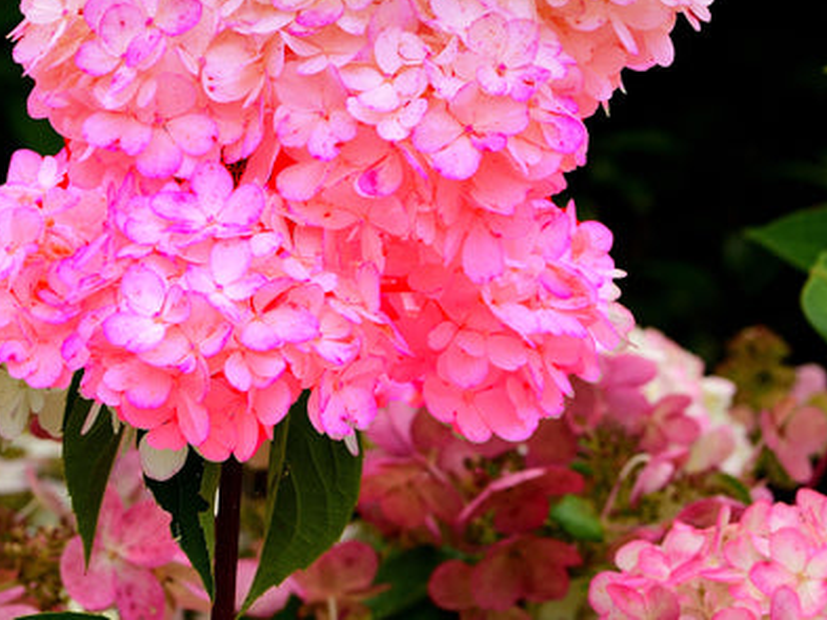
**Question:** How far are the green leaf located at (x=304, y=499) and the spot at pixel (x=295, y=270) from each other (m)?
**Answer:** Looks like 0.074 metres.

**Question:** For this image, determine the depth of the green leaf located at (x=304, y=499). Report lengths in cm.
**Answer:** I'd say 55.4 centimetres.

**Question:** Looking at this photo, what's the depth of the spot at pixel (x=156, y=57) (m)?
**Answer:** Its depth is about 0.522 metres.

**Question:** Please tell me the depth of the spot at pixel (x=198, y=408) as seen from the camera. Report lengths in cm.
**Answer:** Roughly 49.9 centimetres from the viewpoint.

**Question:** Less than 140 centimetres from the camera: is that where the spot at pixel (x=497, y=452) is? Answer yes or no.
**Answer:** Yes

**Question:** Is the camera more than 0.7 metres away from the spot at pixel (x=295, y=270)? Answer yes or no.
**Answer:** No

